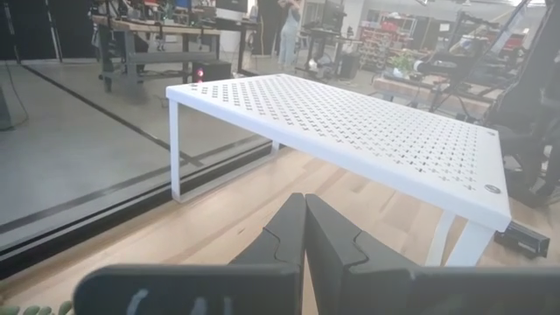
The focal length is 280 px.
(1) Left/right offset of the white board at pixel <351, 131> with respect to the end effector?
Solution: Best guess: 5.1 centimeters to the right.
